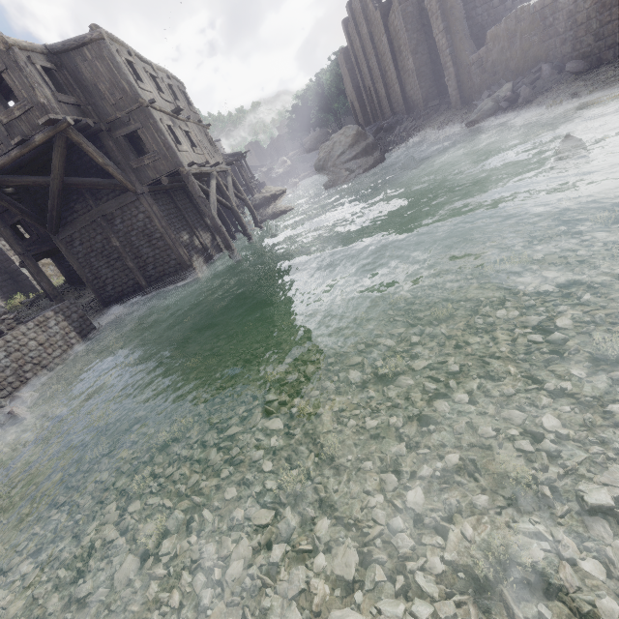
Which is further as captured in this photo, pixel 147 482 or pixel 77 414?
pixel 77 414

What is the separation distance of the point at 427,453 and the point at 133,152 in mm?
16384

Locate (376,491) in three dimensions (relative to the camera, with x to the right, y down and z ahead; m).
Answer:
(0.65, 1.76, 2.99)

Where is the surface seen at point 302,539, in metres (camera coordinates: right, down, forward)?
(-0.07, 2.12, 2.85)

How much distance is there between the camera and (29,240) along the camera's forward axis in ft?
57.6

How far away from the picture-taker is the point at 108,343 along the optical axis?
10875 millimetres

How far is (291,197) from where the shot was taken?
30.4 meters

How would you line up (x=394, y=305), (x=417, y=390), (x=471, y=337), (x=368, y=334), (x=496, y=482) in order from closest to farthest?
(x=496, y=482), (x=417, y=390), (x=471, y=337), (x=368, y=334), (x=394, y=305)

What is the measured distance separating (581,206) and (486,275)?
2.67m

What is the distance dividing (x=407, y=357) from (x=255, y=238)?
1626cm

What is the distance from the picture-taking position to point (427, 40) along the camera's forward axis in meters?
24.3

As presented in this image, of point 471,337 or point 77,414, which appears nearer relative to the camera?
point 471,337

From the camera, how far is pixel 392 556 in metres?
2.49

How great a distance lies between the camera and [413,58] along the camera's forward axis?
80.6 feet

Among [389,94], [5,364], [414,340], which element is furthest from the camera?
[389,94]

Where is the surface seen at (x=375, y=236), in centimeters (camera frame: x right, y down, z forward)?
(211, -233, 988)

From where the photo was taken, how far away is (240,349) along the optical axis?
672 cm

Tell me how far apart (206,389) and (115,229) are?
12691 mm

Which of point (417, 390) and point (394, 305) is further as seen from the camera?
point (394, 305)

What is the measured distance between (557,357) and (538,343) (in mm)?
294

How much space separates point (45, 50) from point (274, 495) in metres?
17.9

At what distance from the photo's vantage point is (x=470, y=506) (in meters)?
2.57

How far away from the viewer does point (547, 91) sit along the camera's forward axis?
1374cm
